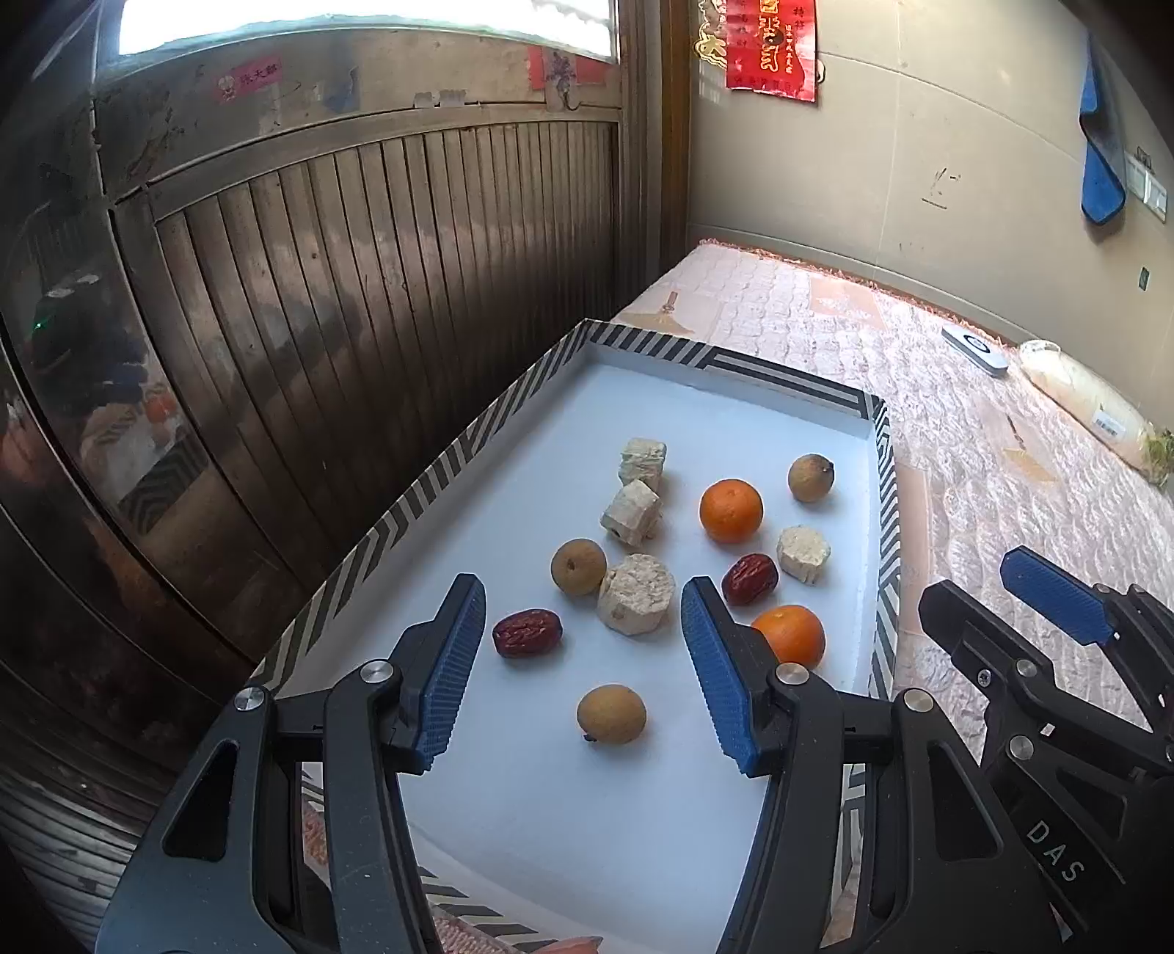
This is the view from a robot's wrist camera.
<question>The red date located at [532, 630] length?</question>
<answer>2.8 centimeters</answer>
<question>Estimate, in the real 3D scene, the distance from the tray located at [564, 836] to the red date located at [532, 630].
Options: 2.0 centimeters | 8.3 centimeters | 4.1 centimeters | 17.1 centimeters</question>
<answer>8.3 centimeters</answer>
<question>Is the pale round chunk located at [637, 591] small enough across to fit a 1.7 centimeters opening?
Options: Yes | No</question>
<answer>No</answer>
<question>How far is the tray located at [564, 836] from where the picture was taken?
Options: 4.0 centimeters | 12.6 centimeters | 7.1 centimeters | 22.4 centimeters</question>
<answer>12.6 centimeters</answer>
